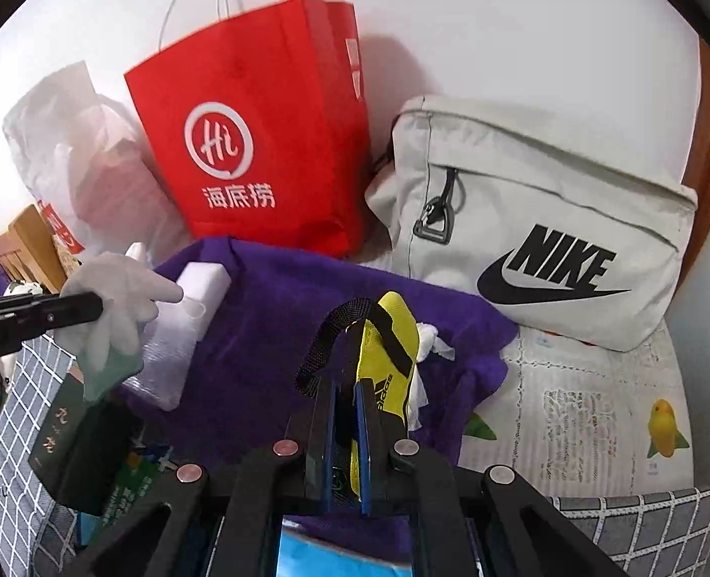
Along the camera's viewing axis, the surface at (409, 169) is 258 millimetres out.
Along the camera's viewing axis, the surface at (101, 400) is 178 millimetres out.
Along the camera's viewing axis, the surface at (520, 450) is 185 millimetres out.
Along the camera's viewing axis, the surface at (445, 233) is 240 millimetres out.
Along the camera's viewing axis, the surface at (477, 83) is 272 millimetres out.
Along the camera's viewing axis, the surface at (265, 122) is 231 millimetres out.
